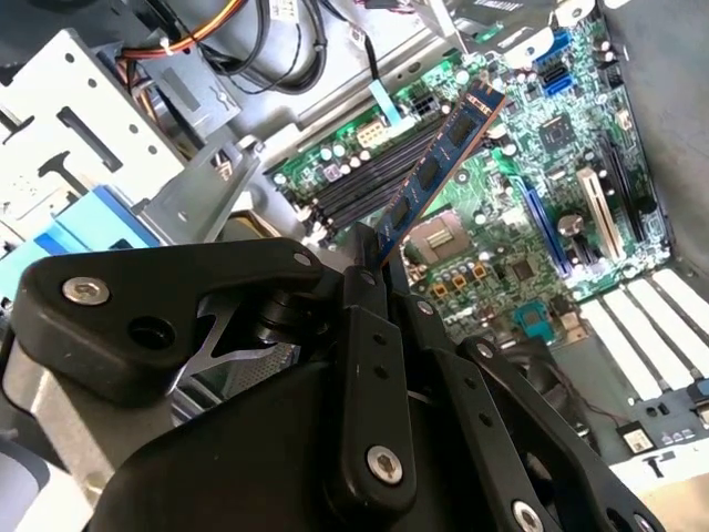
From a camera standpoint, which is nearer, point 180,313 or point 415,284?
point 180,313

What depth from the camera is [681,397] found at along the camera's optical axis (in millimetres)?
288

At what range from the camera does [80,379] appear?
0.067 m

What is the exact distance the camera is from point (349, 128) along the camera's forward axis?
31.2 centimetres

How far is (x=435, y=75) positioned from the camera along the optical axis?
0.957ft

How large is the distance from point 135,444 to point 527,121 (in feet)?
1.036

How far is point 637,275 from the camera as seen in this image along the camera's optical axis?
0.375 m

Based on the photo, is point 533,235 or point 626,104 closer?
point 626,104

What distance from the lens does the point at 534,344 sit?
34.7 cm

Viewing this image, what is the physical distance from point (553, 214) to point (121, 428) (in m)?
0.347

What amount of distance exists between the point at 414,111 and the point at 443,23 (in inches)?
5.58

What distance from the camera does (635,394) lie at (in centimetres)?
30.7

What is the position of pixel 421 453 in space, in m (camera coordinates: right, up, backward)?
(0.012, -0.032, -0.075)

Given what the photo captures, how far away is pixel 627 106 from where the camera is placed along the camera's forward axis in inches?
11.81

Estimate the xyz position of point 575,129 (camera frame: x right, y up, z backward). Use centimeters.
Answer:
(15.8, 9.7, -30.9)

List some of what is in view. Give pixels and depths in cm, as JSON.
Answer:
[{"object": "ram", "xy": [443, 154], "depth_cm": 12.8}]

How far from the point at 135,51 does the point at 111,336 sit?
9.46 inches

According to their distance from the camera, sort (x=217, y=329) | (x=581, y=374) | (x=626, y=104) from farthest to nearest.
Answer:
(x=581, y=374), (x=626, y=104), (x=217, y=329)
